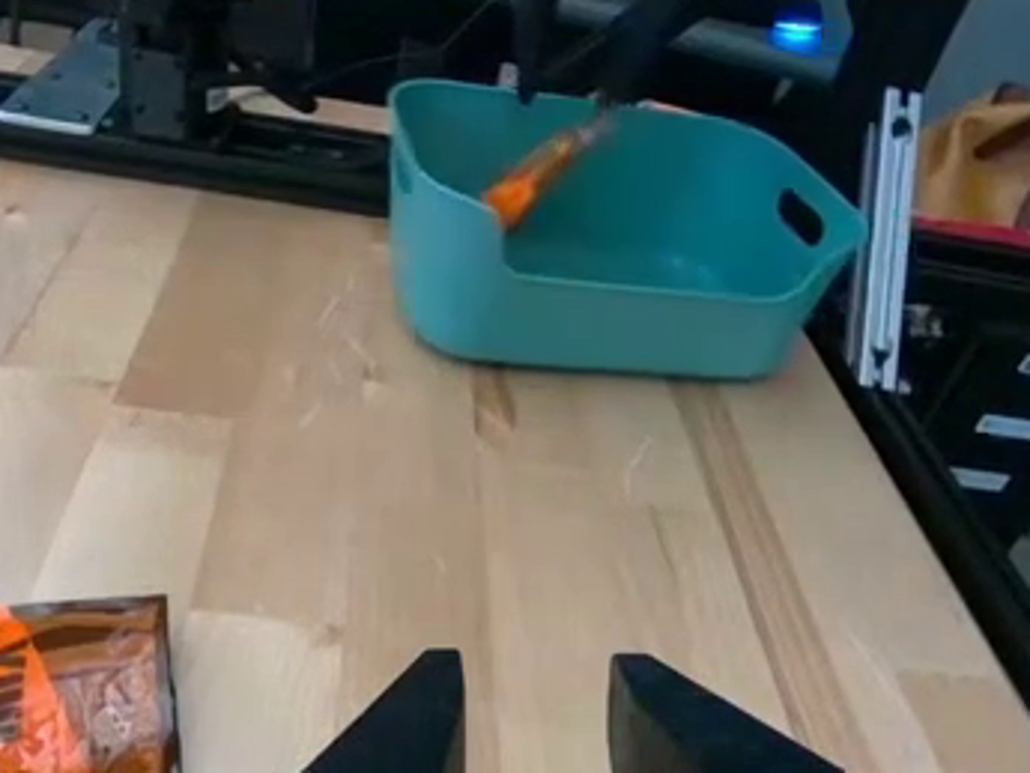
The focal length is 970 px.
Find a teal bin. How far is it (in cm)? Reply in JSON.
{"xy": [610, 234], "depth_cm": 52.4}
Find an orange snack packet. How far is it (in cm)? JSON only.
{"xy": [19, 723], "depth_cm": 23.5}
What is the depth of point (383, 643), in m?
0.300
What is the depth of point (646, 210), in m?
0.520
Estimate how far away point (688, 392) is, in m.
0.446
